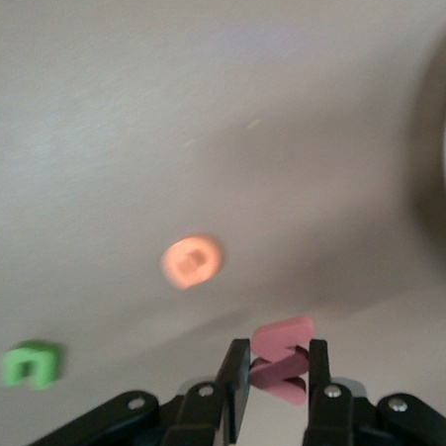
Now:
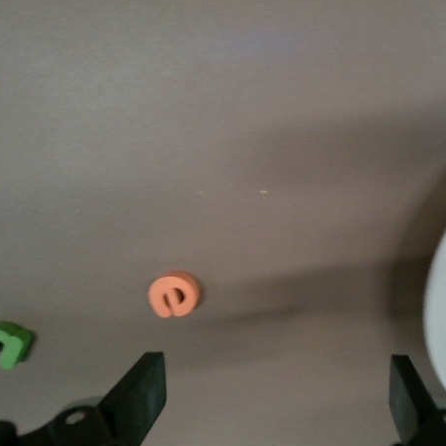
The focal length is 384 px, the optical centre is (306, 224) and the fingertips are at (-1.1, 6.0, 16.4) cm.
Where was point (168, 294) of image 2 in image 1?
[186, 258]
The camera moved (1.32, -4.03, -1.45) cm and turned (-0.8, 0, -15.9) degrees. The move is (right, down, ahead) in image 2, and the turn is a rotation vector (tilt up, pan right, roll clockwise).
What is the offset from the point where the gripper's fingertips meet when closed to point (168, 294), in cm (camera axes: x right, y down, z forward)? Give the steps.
In image 1: (186, 258)
Lens distortion: small
With the camera's turn undone = (186, 258) rotated by (0.8, 0, 15.9) degrees = (182, 219)
Disparity in y = 219 - 294 = -75 px
Pixels from centre = 219 - 224 = -5 px
Depth = (focal length * move down - pixels from centre * move ahead) / disparity = (384 * (-4.03) - (-5) * (-1.45)) / (-75) = (-1547.52 - 7.25) / (-75) = -1554.77 / (-75) = 20.7 cm
Right of the camera = (x - centre x) * depth / focal length = (168 - 306) * 20.7 / 384 = -7.4 cm
Down from the camera = (y - centre y) * depth / focal length = (294 - 224) * 20.7 / 384 = 3.8 cm
From the fingertips = (right, down, depth) - fingertips = (-7.4, 3.8, 20.7) - (-1.1, 6.0, 16.4) = (-6.3, -2.2, 4.3) cm
Between the fingers? no
